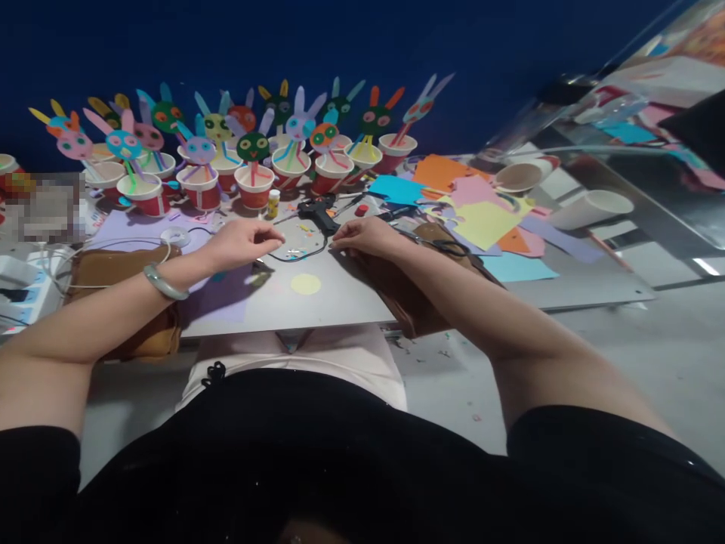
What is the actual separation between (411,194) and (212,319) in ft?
1.674

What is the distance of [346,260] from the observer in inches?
17.37

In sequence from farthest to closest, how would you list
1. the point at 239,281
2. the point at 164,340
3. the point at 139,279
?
the point at 239,281
the point at 164,340
the point at 139,279

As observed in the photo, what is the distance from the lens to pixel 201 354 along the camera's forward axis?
0.423 m

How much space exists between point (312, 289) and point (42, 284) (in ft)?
1.370

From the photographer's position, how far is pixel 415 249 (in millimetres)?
371

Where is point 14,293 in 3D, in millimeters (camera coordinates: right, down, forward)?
(-477, 42, 187)

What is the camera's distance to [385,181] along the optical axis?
22.83 inches

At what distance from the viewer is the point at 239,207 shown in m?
0.434

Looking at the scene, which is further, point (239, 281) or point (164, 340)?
point (239, 281)

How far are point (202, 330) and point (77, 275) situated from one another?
225mm

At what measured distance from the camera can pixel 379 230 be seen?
0.386 metres

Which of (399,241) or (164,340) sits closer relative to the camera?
(164,340)

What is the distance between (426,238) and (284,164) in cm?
31.1

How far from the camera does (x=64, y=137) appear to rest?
209 millimetres

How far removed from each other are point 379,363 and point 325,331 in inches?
5.77

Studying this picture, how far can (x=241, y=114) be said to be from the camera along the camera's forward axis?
38.3 cm

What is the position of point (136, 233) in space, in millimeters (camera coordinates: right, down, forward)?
(-390, -94, 322)

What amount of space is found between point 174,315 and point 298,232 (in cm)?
28.7

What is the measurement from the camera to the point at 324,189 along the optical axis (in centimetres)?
49.5

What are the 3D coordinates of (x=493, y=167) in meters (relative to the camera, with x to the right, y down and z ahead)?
(0.274, -0.317, 0.710)

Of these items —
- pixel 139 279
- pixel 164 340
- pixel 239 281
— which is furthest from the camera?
pixel 239 281
